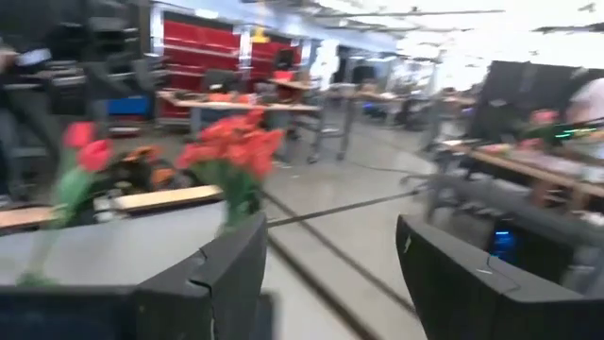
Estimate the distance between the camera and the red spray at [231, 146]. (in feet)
2

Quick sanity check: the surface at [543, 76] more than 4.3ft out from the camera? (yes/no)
Yes.

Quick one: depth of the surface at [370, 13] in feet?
16

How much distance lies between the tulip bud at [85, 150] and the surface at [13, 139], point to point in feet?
8

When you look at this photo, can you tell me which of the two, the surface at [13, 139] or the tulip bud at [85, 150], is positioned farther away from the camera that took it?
surface at [13, 139]

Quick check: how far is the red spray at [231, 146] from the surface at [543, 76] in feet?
13

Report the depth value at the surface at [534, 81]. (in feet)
11

